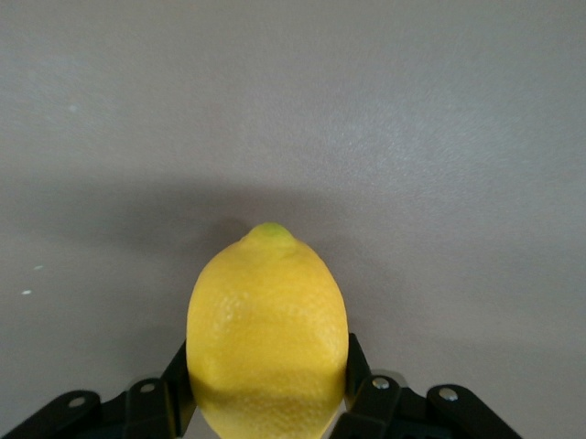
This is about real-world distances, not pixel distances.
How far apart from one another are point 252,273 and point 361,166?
0.081 meters

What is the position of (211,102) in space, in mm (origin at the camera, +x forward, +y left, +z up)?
(169, 40, 57)

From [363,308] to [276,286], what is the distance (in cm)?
7.7

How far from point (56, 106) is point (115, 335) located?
11.9cm

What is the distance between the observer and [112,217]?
0.177m

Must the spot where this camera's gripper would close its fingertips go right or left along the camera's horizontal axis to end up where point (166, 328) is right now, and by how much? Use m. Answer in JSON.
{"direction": "left", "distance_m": 0.056}

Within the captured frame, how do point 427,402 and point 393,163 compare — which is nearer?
point 427,402

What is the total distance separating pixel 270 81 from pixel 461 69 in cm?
9.0

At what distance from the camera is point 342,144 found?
6.70 inches

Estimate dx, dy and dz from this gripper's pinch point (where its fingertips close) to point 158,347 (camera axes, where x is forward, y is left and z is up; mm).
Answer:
(21, 61, -6)

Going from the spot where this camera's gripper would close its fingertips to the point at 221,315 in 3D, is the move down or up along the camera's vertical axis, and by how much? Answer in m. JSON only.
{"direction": "up", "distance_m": 0.029}

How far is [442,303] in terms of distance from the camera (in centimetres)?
17.8

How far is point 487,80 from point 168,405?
187 mm

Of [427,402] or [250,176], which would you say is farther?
[250,176]

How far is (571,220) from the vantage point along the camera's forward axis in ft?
0.564

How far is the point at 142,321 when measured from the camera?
183 mm

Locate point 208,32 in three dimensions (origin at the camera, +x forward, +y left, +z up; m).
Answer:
(0.165, 0.041, 0.089)

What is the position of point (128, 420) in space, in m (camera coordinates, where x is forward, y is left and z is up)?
(0.095, 0.045, -0.054)

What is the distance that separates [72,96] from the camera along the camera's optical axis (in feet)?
0.558

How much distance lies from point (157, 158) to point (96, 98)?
4.1 cm

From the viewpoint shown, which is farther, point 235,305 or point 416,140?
point 416,140

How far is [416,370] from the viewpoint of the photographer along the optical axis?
0.601ft

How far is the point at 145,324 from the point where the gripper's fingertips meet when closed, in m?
0.070

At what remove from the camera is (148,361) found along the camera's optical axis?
0.186 meters

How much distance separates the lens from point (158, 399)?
107 mm
